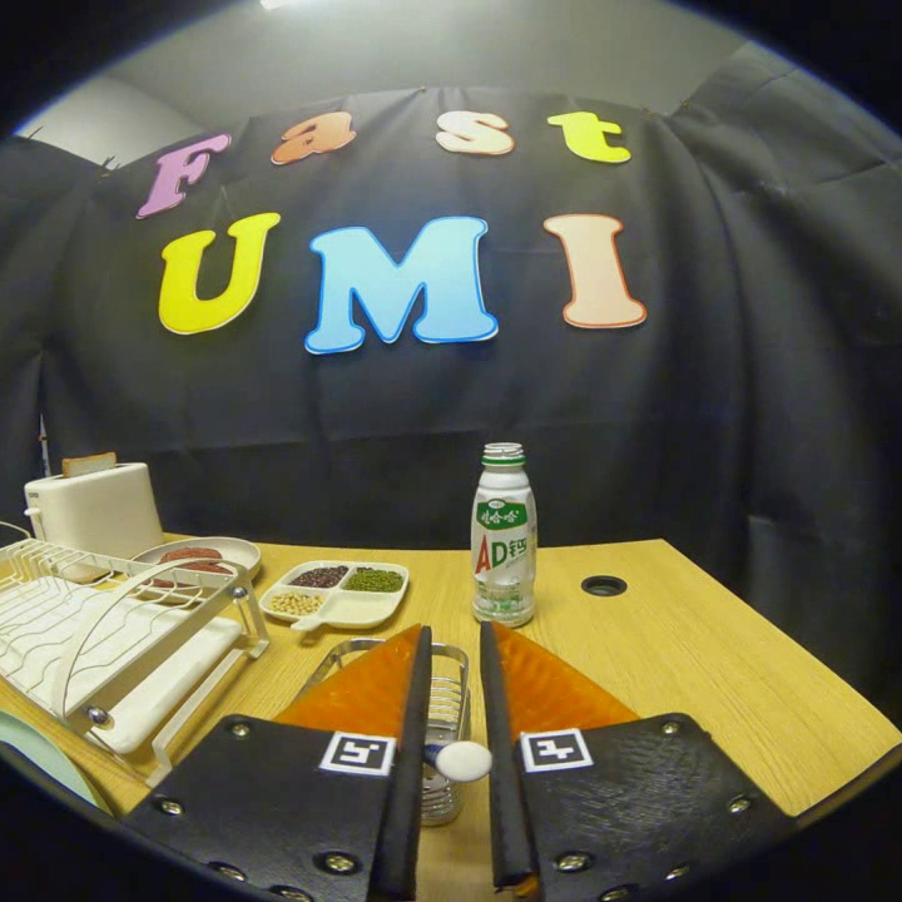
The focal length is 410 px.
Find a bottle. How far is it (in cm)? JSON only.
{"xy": [504, 536], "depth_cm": 35.2}
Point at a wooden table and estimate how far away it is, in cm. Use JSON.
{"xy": [725, 677], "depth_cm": 23.2}
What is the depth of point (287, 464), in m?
0.70
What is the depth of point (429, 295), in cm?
67.4
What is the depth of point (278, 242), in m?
0.66
